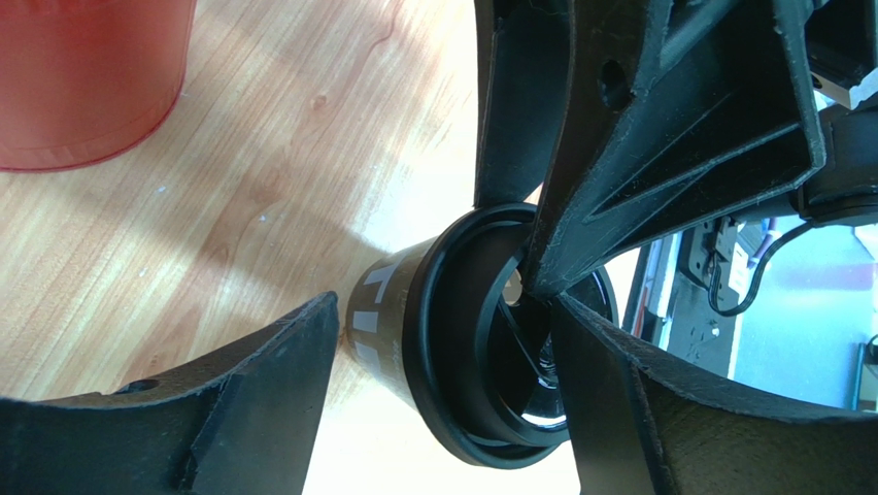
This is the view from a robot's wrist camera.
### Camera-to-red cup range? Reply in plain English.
The camera depth at the red cup is 102mm.

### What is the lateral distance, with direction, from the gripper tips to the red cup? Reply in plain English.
The horizontal offset in the image from the tool tip to the red cup is 81mm left.

